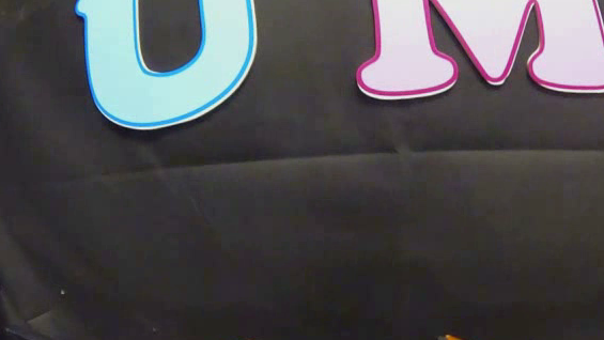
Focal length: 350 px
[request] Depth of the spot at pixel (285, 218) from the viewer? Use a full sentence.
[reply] The depth of the spot at pixel (285, 218) is 445 millimetres.
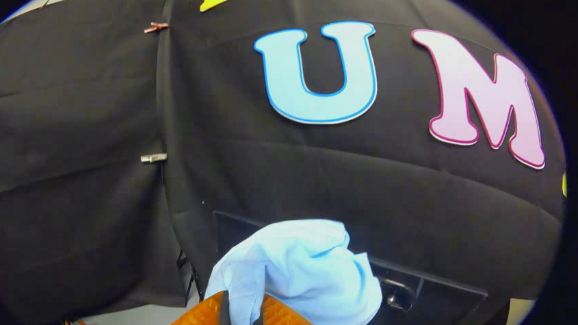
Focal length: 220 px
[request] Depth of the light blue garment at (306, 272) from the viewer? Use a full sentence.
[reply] The depth of the light blue garment at (306, 272) is 133 millimetres.
